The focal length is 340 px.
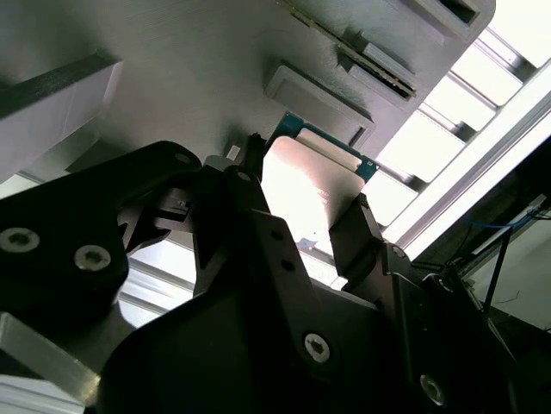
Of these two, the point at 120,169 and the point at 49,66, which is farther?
the point at 49,66

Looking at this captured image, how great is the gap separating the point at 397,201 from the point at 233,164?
132 millimetres

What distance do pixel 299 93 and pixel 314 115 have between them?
0.045 ft

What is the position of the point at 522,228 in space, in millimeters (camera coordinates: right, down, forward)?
(770, 77, 1048)

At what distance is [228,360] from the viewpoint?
0.201 ft

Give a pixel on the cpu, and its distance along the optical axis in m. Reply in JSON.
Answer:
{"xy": [310, 192], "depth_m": 0.144}

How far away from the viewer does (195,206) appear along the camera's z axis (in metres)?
0.11

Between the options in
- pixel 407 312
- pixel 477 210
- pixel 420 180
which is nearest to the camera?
pixel 407 312

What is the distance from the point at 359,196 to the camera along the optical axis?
0.15m

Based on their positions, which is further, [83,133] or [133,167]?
[83,133]

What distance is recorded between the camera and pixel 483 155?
0.20m

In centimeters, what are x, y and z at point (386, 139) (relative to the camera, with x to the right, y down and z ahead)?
(6.2, -3.6, 18.8)

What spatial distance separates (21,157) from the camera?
0.12 meters

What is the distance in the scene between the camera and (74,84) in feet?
0.44

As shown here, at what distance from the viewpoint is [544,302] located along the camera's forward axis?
1258mm

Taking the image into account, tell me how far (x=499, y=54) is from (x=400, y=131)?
5.9 centimetres

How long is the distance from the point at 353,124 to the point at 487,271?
1.22 metres

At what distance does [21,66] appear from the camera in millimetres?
170
